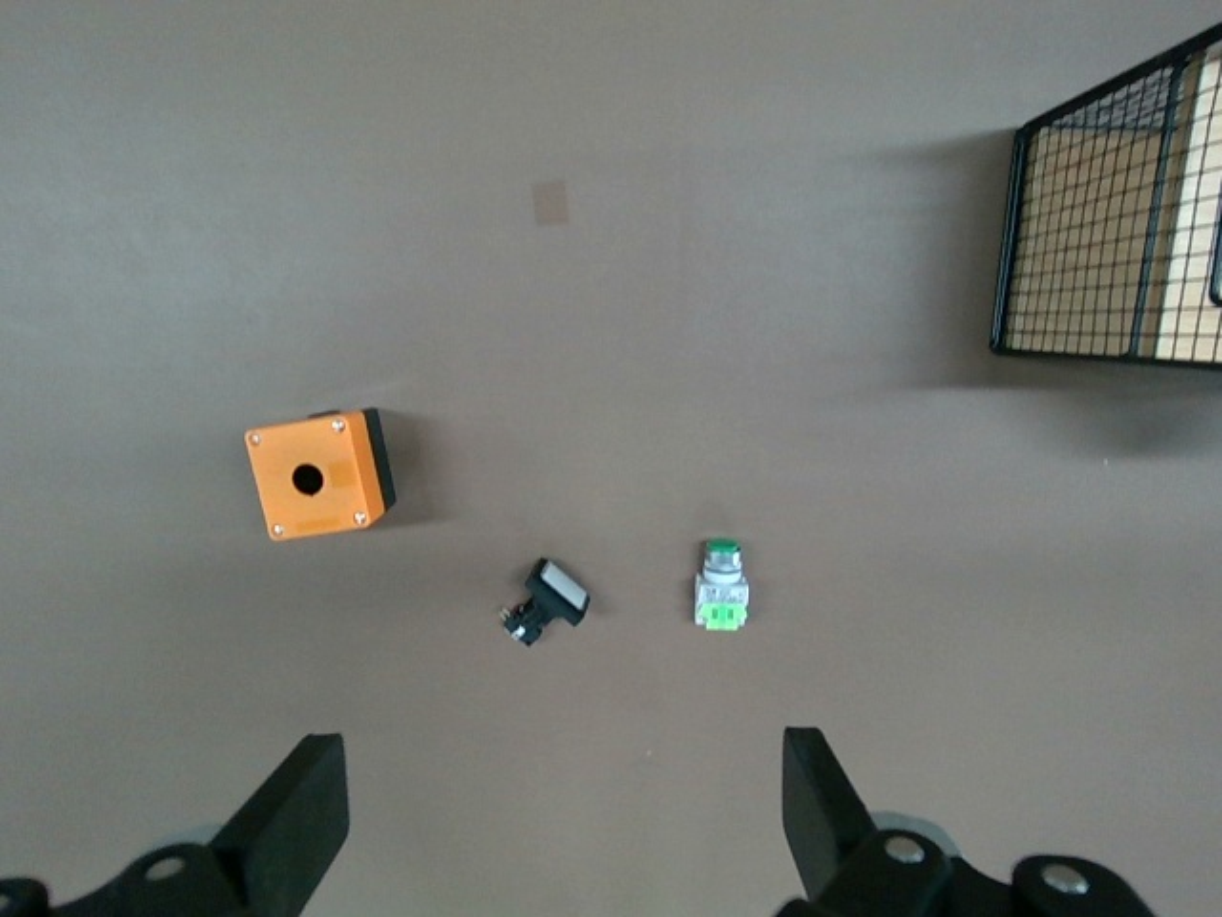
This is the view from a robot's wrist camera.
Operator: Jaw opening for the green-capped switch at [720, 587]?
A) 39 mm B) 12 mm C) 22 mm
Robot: A
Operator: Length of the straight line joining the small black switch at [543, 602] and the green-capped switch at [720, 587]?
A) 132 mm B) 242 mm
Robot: A
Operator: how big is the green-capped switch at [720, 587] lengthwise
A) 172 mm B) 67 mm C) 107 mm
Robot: B
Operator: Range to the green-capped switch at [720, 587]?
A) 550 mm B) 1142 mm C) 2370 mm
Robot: A
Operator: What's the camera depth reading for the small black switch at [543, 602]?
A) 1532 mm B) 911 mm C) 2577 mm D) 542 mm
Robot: D
